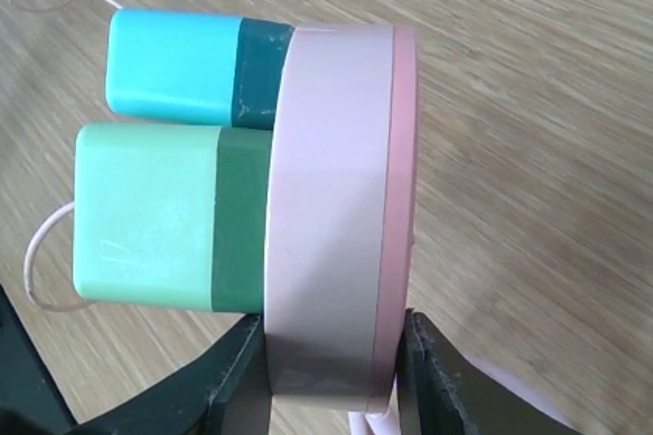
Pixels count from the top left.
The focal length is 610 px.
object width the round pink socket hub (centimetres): 3.0
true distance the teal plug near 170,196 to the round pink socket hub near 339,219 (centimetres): 4.2
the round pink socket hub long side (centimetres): 8.6
